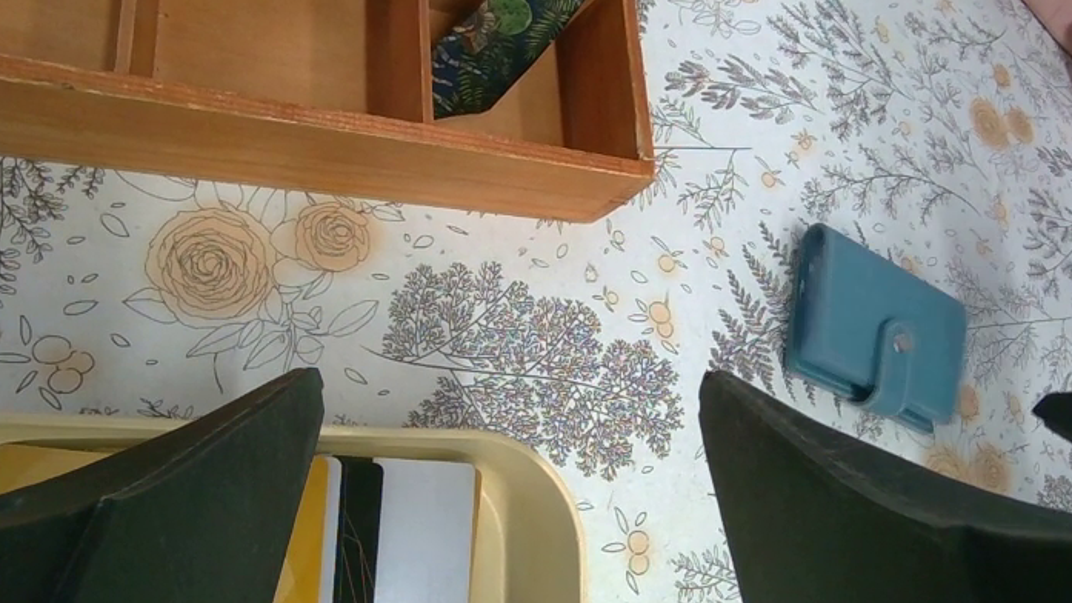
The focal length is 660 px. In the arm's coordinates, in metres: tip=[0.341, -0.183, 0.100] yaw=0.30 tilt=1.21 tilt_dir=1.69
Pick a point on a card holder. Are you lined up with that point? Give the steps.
Card holder: at (878, 326)
Spot straight below the gripper: (399, 424)
Gap right in the image: about 0.227 m
Gap up in the image: about 0.055 m
Image right, in the arm's axes = (cos(yaw), sin(yaw)) = (cos(0.30), sin(0.30)) = (0.955, 0.296)
Image up, in the arm's axes = (-sin(yaw), cos(yaw)) = (-0.296, 0.955)
Move = gap right * image right + gap up * image up = 0.227 * (0.955, 0.296) + 0.055 * (-0.296, 0.955) = (0.201, 0.120) m
Goal = tip + move = (0.341, -0.183) + (0.201, 0.120) = (0.542, -0.063) m
Length of the move = sqrt(0.201^2 + 0.120^2) = 0.234 m
Lined up (within 0.02 m)? 0.234 >= 0.02, so no
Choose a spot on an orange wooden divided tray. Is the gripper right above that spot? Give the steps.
Orange wooden divided tray: at (194, 49)
Spot straight below the gripper: (399, 424)
Gap right in the image: about -0.081 m
Gap up in the image: about 0.123 m
Image right, in the arm's axes = (cos(yaw), sin(yaw)) = (cos(0.30), sin(0.30)) = (0.955, 0.296)
Image up, in the arm's axes = (-sin(yaw), cos(yaw)) = (-0.296, 0.955)
Move = gap right * image right + gap up * image up = -0.081 * (0.955, 0.296) + 0.123 * (-0.296, 0.955) = (-0.114, 0.093) m
Goal = tip + move = (0.341, -0.183) + (-0.114, 0.093) = (0.227, -0.090) m
Length of the move = sqrt((-0.114)^2 + 0.093^2) = 0.147 m
Lined up (within 0.02 m)? 0.147 >= 0.02, so no
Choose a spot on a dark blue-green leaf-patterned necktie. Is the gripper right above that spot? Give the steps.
Dark blue-green leaf-patterned necktie: at (488, 49)
Spot straight below the gripper: (399, 424)
Gap right in the image: about 0.017 m
Gap up in the image: about 0.137 m
Image right, in the arm's axes = (cos(yaw), sin(yaw)) = (cos(0.30), sin(0.30)) = (0.955, 0.296)
Image up, in the arm's axes = (-sin(yaw), cos(yaw)) = (-0.296, 0.955)
Move = gap right * image right + gap up * image up = 0.017 * (0.955, 0.296) + 0.137 * (-0.296, 0.955) = (-0.024, 0.136) m
Goal = tip + move = (0.341, -0.183) + (-0.024, 0.136) = (0.317, -0.047) m
Length of the move = sqrt((-0.024)^2 + 0.136^2) = 0.138 m
Lined up (within 0.02 m)? 0.138 >= 0.02, so no
